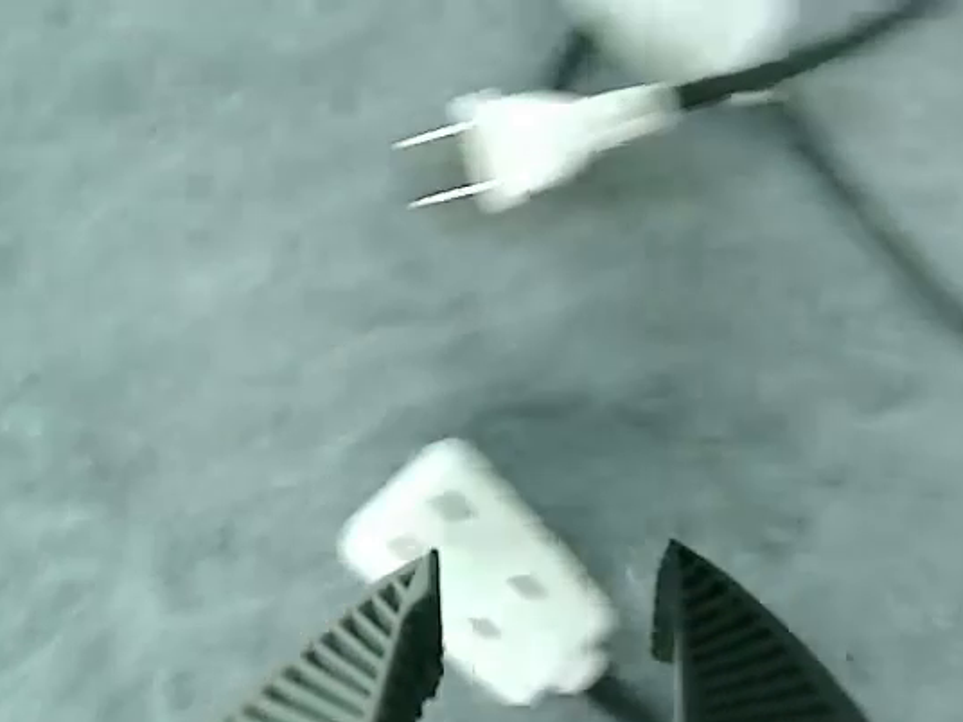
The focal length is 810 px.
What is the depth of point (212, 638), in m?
0.172
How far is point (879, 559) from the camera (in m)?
0.185
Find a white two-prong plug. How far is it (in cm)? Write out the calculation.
Location: (527, 142)
Edges: (528, 93), (553, 185)
Apparent size = √((553 − 528)² + (185 − 93)²) = 95 px
Real size ≈ 1.8 cm
Depth = focal length × real size ÷ apparent size = 810 × 1.8 ÷ 95 = 15.3 cm
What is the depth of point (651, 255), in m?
0.182
